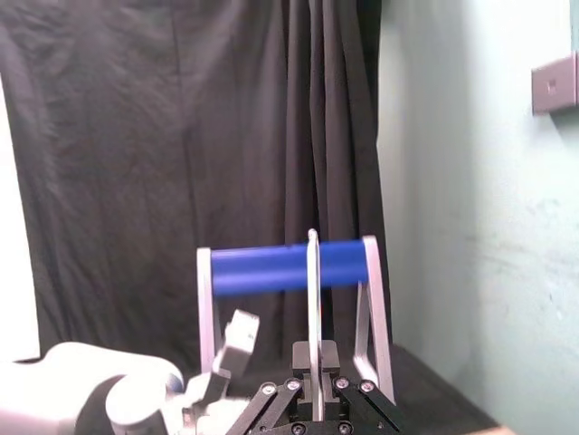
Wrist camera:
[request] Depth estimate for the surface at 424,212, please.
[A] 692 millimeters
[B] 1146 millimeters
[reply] B
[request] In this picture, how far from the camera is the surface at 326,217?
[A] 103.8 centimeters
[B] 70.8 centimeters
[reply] A
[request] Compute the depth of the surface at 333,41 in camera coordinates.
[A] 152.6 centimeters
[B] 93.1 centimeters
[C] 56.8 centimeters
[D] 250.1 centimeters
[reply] B
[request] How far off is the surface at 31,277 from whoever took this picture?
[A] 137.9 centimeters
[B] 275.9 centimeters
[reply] A
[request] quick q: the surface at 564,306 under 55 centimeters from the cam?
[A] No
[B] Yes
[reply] A
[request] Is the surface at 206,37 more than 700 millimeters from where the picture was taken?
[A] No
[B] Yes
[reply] B
